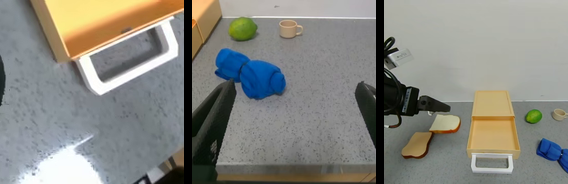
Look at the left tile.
### Is the point at (x=56, y=84) less than 34 inches away from where the picture was taken?
Options: Yes | No
Yes

### What's the depth to the point at (x=15, y=26)?
Options: 5.9 inches | 9.3 inches | 14.7 inches
14.7 inches

### How far away from the viewer does the point at (x=99, y=129) sit?
Options: 8.4 inches | 16.1 inches
16.1 inches

### Measure how far the point at (x=38, y=52) and the point at (x=56, y=84) are from each other.
Options: 0.9 inches | 1.9 inches
1.9 inches

### The point at (x=22, y=7) is how far from the camera?
Options: 56.3 inches | 14.8 inches | 28.9 inches
14.8 inches

### Find the depth of the point at (x=38, y=52).
Options: 15.0 inches | 26.5 inches
15.0 inches

### Between the point at (x=99, y=129) and the point at (x=22, y=7), what's the distance?
Options: 7.6 inches | 4.2 inches
7.6 inches

